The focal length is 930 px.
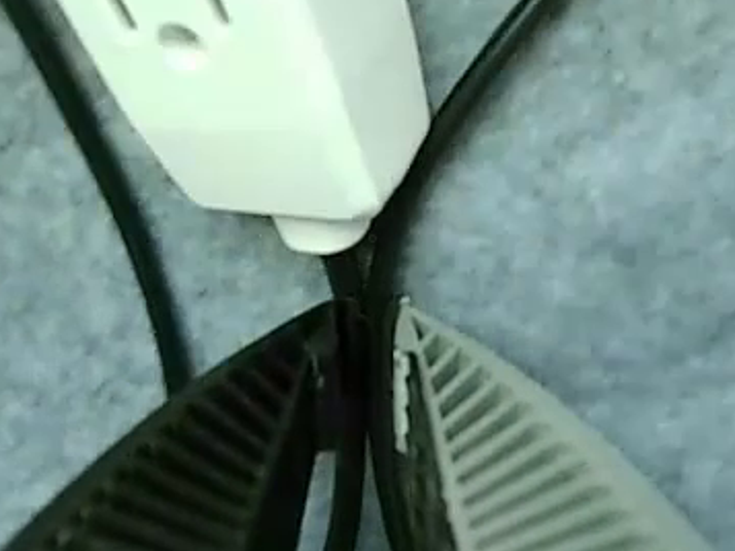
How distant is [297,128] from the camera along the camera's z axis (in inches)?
3.89

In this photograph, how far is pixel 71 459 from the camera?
0.145 meters

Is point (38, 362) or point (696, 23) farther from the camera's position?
point (38, 362)

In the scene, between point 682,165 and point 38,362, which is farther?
point 38,362

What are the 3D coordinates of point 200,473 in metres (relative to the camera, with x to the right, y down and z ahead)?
(-0.017, 0.021, 0.100)

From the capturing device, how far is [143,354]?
5.23 inches

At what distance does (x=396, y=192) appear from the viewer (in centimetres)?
11.3

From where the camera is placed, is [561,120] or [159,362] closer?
[561,120]

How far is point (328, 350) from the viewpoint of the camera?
12.1cm

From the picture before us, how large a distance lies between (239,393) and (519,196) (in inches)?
1.59

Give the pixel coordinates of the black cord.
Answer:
(355, 295)

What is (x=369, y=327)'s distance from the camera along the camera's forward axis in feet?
0.400

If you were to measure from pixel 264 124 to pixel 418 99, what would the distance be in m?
0.019

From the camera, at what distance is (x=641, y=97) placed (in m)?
0.100

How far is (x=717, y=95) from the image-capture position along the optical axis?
98mm

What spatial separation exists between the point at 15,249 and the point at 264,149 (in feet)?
0.146

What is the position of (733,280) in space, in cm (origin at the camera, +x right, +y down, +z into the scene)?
(4.3, 0.1, 10.8)

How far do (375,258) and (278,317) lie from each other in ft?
0.060
